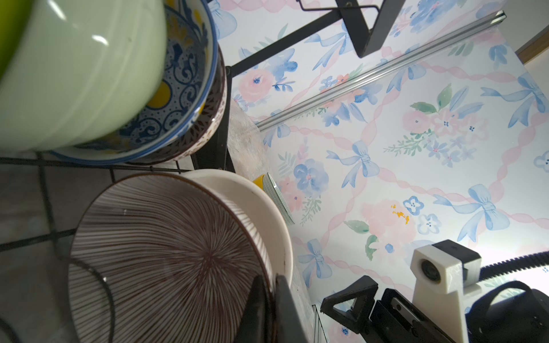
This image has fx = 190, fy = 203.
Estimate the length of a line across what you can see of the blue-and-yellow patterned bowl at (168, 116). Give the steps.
Physical size ≈ 9.3 cm
Opposite edges: (103, 164), (212, 17)
Size in the image = √((212 − 103)² + (164 − 17)²) = 183 px
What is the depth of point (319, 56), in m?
0.591
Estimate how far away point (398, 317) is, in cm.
22.6
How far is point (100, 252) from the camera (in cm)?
10.2
